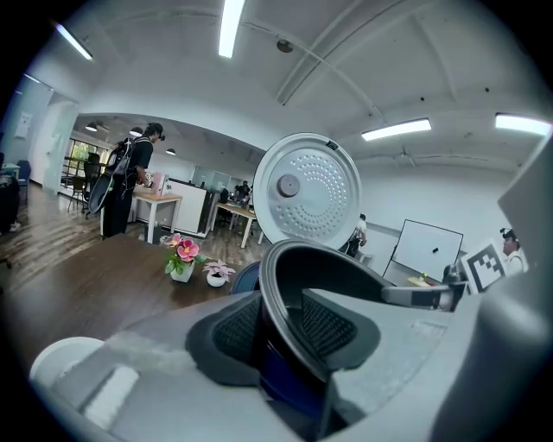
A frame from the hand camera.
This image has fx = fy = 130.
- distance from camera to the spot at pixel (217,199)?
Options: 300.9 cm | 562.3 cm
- 300.9 cm
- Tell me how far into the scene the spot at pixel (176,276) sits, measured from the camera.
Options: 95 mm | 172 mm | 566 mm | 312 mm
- 312 mm
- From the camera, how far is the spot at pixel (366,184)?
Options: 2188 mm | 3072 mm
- 3072 mm
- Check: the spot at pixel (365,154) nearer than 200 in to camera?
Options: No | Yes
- Yes
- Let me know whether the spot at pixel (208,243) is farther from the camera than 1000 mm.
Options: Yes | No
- Yes
